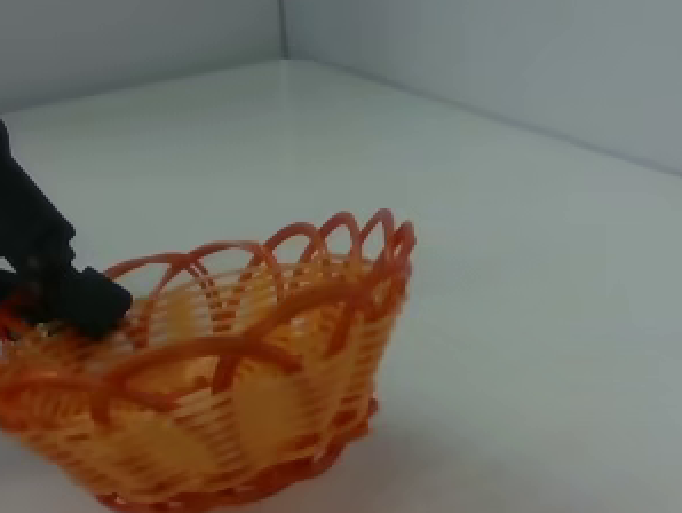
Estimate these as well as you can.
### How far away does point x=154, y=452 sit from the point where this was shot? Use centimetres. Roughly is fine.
35 centimetres

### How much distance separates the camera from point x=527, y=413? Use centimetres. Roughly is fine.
46 centimetres

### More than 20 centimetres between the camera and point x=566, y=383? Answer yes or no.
yes

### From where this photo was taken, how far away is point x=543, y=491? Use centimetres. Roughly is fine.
41 centimetres

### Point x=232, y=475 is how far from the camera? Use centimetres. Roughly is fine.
36 centimetres

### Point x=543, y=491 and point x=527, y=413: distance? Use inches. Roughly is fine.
2 inches

